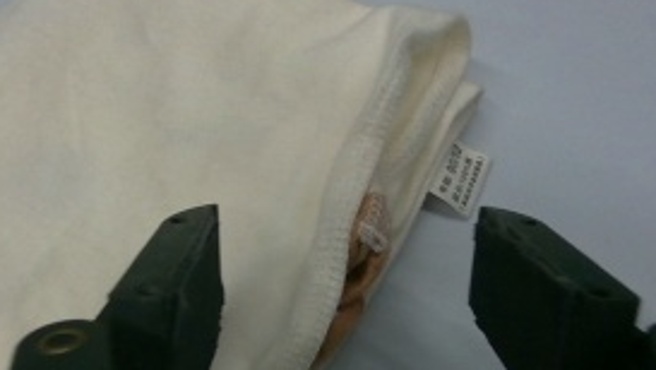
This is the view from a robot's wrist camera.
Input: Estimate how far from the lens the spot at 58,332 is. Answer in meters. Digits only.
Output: 0.064
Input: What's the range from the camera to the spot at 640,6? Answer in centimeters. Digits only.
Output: 16.7
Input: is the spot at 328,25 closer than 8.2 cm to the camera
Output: No.
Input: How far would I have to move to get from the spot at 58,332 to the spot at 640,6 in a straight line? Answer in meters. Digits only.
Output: 0.181
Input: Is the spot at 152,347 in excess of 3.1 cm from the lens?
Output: Yes.
